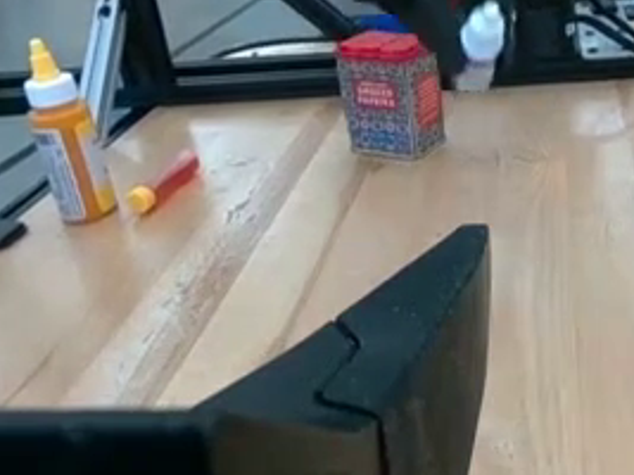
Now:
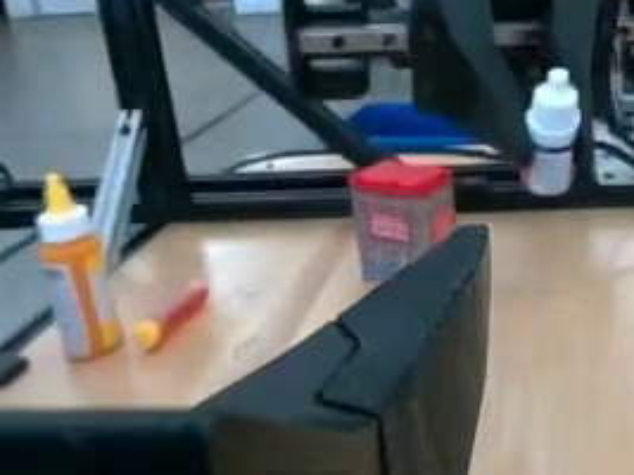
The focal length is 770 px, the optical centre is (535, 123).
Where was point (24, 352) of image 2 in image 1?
[22, 218]
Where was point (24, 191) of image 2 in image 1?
[7, 81]
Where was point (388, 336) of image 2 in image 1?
on the gripper
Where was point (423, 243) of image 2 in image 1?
[410, 108]
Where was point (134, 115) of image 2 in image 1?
out of view
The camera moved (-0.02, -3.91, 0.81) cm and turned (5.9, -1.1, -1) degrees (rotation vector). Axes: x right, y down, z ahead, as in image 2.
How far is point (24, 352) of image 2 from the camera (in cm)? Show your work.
Match in image 1: (22, 218)
Lens distortion: small
Corrected for the turn = (22, 218) rotated by (-5.9, 1.1, 1) degrees = (32, 289)
Parallax in y = 289 - 352 = -63 px
Pixels from centre = 289 - 123 = 166 px
Depth = (focal length * move down - pixels from centre * move ahead) / parallax = (770 * (-3.91) - 166 * 0.81) / (-63) = (-3010.7 - 134.46) / (-63) = -3145.16 / (-63) = 49.9 cm
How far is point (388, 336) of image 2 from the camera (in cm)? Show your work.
Match in image 1: it moves with the camera, so can't triangulate
Depth by eye: about 7.1 cm
